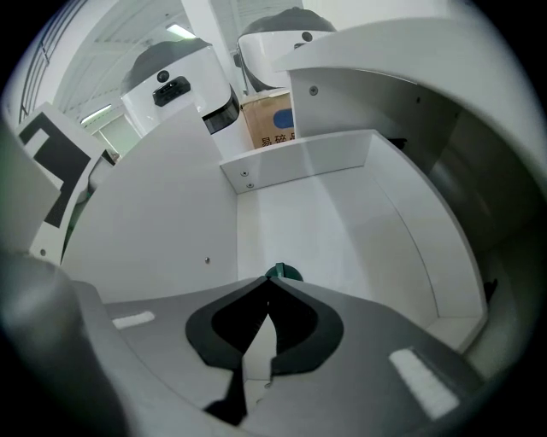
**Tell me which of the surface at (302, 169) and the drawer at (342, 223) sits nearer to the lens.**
The drawer at (342, 223).

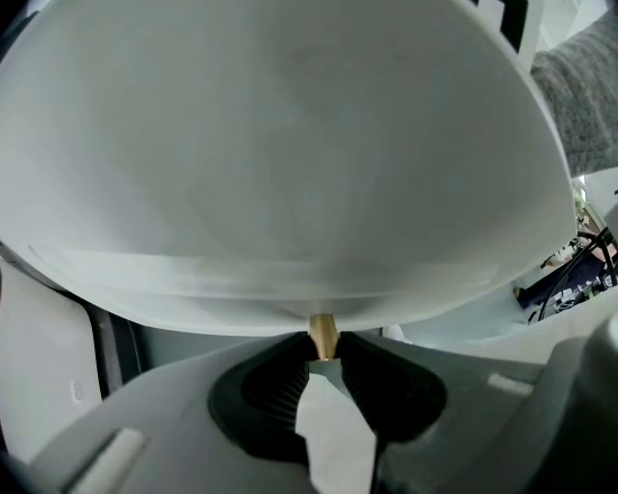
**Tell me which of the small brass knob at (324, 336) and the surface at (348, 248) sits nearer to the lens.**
The surface at (348, 248).

